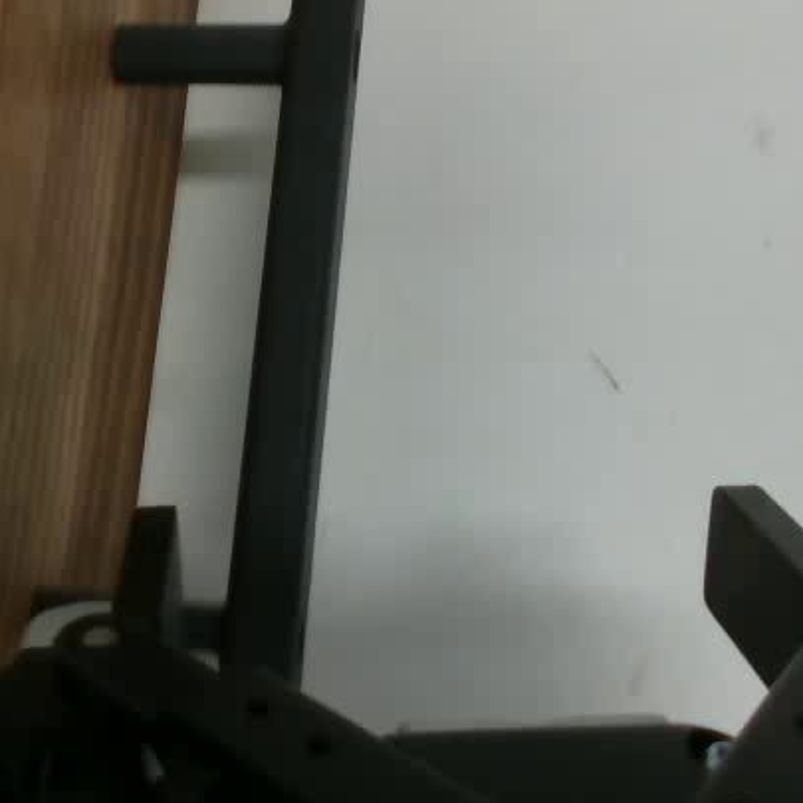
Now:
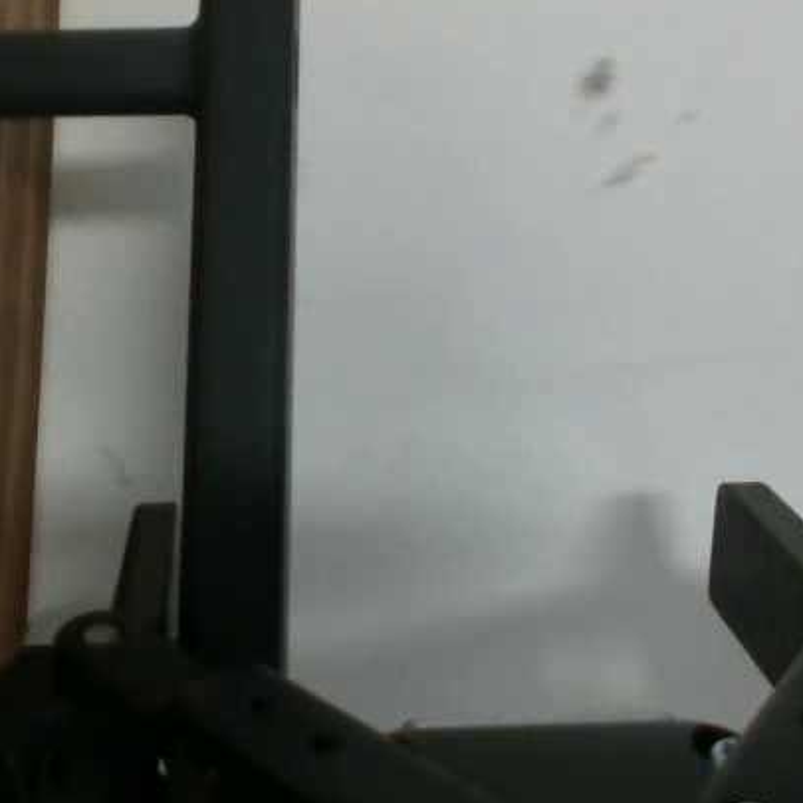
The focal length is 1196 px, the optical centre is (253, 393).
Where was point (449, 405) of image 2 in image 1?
out of view
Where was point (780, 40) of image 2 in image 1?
out of view
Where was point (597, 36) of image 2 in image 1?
out of view
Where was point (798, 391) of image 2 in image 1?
out of view
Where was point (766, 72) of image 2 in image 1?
out of view
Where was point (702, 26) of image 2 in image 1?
out of view
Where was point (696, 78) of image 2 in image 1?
out of view
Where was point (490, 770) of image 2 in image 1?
on the gripper
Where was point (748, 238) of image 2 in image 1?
out of view
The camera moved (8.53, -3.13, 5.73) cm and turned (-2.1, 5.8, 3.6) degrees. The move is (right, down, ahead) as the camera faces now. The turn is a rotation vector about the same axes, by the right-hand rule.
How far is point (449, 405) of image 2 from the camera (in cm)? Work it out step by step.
Same point in image 1: out of view, so can't triangulate
Depth ≈ 23.3 cm
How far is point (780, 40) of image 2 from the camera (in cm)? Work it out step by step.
Same point in image 1: out of view, so can't triangulate
Depth ≈ 23.7 cm
